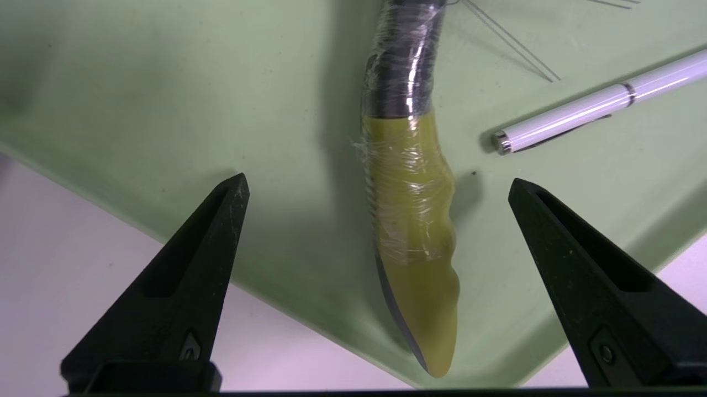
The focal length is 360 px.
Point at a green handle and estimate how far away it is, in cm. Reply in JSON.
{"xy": [415, 221], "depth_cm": 11.2}
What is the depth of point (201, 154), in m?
0.128
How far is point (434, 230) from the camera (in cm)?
11.5
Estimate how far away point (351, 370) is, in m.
0.173
